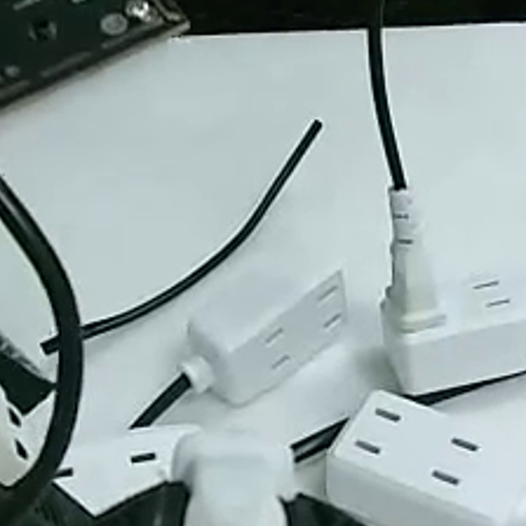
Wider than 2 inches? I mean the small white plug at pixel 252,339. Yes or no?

no

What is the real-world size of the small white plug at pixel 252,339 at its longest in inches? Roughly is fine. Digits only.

2

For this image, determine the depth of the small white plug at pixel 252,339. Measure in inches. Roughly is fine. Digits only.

11

